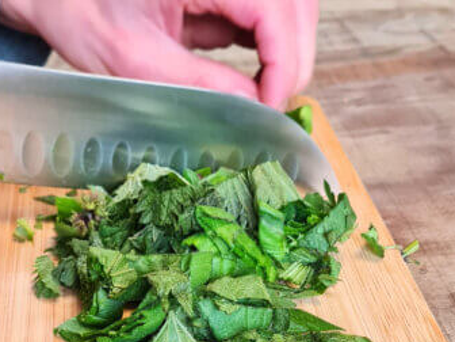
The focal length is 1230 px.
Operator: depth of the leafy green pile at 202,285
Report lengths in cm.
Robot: It's roughly 52.5 centimeters from the lens.
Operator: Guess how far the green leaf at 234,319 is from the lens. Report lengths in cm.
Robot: Somewhere near 51.1 centimeters.
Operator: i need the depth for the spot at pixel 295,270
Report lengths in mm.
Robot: It's 545 millimeters away.
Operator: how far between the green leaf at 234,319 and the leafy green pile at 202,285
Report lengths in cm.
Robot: Around 2.3 centimeters.
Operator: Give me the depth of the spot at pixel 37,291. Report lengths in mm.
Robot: The spot at pixel 37,291 sits about 544 millimeters away.
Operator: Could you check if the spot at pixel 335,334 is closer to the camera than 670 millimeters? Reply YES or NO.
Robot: YES
